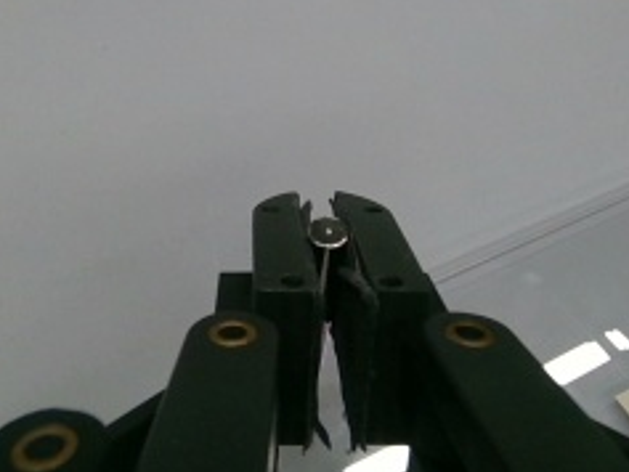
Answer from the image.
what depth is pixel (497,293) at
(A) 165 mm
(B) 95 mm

(A)

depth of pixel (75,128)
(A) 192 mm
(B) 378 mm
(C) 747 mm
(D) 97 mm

(A)

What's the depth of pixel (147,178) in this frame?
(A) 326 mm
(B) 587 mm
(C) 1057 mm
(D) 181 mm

(D)

